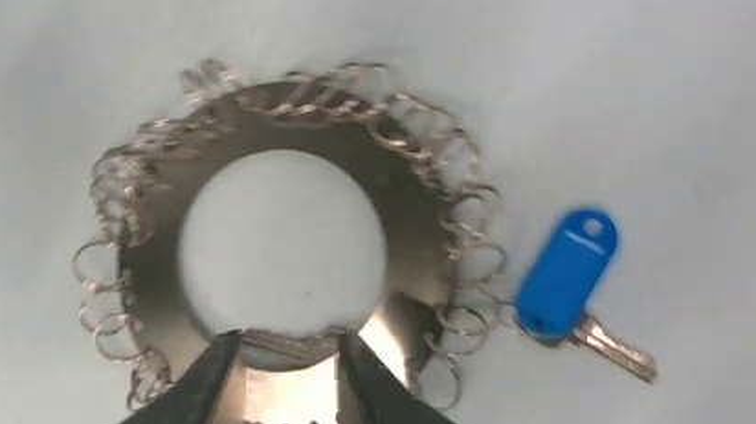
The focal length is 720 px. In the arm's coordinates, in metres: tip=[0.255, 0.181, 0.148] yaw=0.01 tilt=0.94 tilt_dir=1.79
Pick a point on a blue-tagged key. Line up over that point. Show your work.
Blue-tagged key: pixel (566, 272)
Where the gripper would land: (387, 318)
Offset right in the image ≈ 0.065 m
Offset up in the image ≈ 0.016 m
Image right, in the arm's axes = (cos(yaw), sin(yaw)) = (cos(0.01), sin(0.01)) = (1.000, 0.010)
Image up, in the arm's axes = (-sin(yaw), cos(yaw)) = (-0.010, 1.000)
Move = offset right * image right + offset up * image up = 0.065 * (1.000, 0.010) + 0.016 * (-0.010, 1.000) = (0.065, 0.017) m
Target = tip + move = (0.255, 0.181) + (0.065, 0.017) = (0.320, 0.198) m
Distance to move = sqrt(0.065^2 + 0.017^2) = 0.067 m
Lined up before the move (within 0.02 m)? 0.067 >= 0.02, so no
